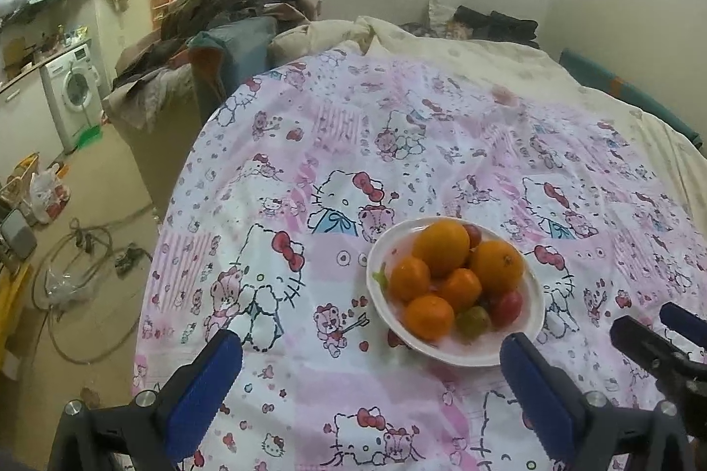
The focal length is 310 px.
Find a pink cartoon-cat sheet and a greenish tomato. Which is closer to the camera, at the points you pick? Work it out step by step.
Pink cartoon-cat sheet: pixel (349, 161), depth ~ 45.3 cm
Greenish tomato: pixel (474, 321), depth ~ 27.6 cm
Depths: 27.6 < 45.3
Answer: greenish tomato
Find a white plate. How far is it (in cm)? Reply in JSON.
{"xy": [535, 319], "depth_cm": 27.6}
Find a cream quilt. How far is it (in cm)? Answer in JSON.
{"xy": [467, 46], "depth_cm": 110.8}
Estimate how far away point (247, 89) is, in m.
0.43
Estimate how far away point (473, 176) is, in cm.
45.3
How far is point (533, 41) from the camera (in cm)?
117.0
